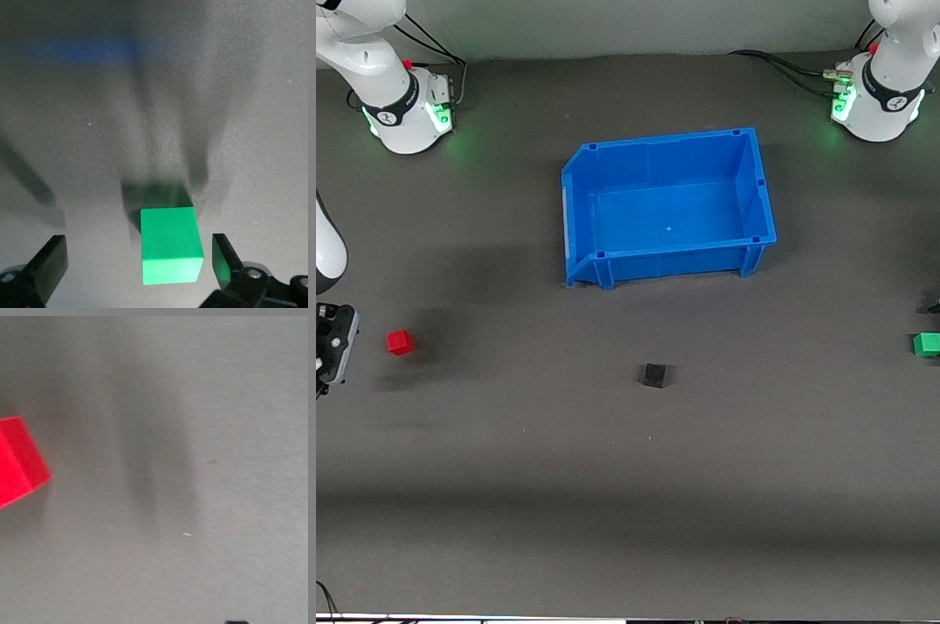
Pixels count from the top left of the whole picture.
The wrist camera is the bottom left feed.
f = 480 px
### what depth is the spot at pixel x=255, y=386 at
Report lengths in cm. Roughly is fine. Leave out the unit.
24

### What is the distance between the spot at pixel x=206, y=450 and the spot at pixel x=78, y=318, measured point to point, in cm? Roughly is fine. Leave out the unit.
9

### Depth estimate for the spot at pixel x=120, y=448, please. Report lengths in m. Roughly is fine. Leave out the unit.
0.24

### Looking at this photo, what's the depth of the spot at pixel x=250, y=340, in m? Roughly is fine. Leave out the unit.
0.23

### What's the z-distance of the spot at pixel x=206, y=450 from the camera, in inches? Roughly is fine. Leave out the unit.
9

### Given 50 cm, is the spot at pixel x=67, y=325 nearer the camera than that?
yep

